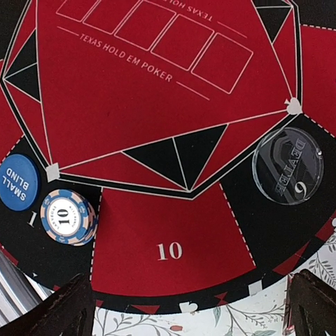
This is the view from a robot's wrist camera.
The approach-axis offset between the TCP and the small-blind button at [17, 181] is 0.081 m.
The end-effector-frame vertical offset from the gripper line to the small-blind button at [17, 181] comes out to 0.006 m up.
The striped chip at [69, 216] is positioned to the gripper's left.
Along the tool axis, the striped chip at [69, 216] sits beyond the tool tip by 0.059 m.
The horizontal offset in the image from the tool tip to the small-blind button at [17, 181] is 0.144 m to the left.
